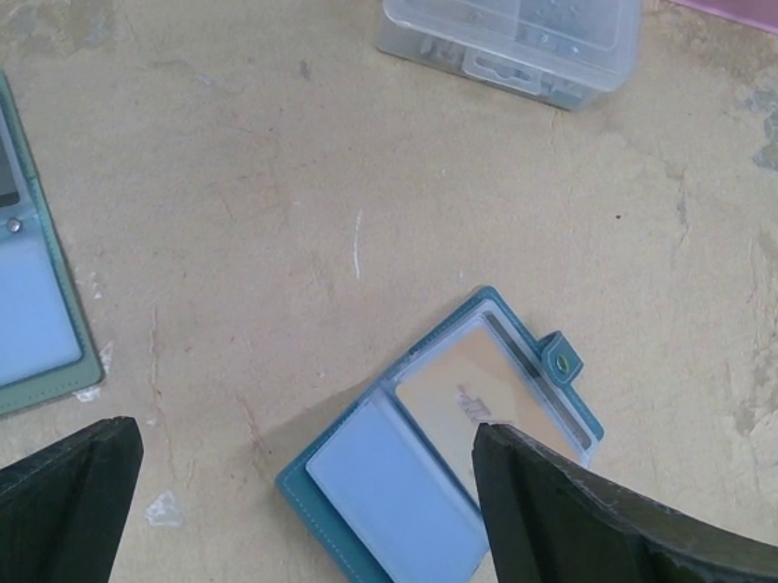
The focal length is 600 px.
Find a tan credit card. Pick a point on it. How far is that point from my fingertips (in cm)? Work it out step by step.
Where the fingertips would meet: at (305, 433), depth ≈ 14.8 cm
Tan credit card: at (467, 390), depth ≈ 29.4 cm
Ahead = object depth - fingertip depth = 29.4 - 14.8 = 14.6 cm
Right of the fingertips ≈ 7.3 cm
Down from the fingertips ≈ 0.3 cm
Total distance = √(ahead² + right² + down²) = √(14.6² + 7.3² + 0.3²) = 16.3 cm
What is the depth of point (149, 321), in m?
0.286
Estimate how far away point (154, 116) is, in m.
0.297
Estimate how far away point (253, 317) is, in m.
0.296
